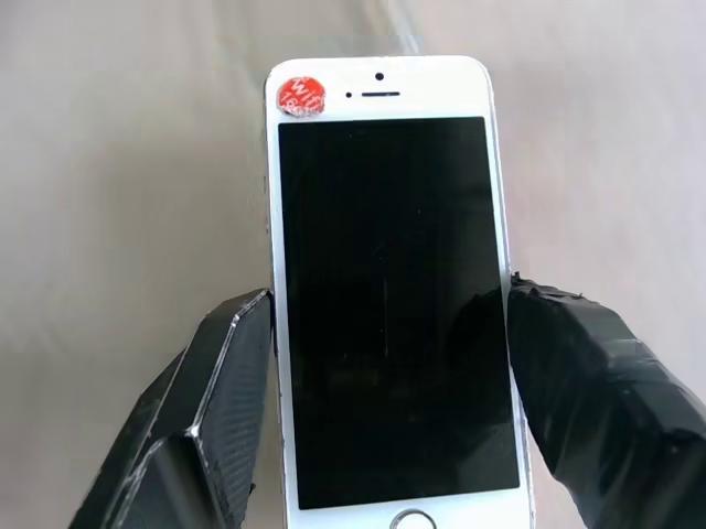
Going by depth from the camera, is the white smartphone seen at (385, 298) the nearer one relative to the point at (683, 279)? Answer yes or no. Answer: yes
